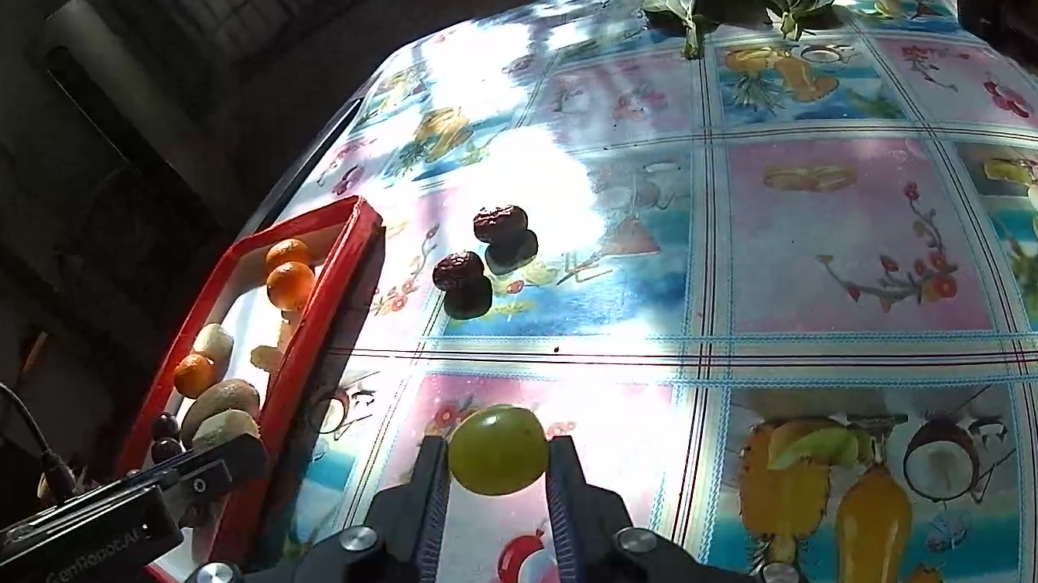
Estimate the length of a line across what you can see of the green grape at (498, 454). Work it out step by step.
Physical size ≈ 2.2 cm
Endpoints: (483, 409), (511, 493)
Size in the image = sqrt((511 - 483)^2 + (493 - 409)^2) = 89 px
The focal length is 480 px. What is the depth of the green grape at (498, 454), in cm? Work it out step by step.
Distance = focal length * physical size / size in the image = 480 * 2.2 / 89 = 11.9 cm
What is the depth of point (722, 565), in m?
0.126
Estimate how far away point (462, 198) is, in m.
0.315
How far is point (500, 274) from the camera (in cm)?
25.4
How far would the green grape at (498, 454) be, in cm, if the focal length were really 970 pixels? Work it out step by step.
Distance = focal length * physical size / size in the image = 970 * 2.2 / 89 = 24.0 cm
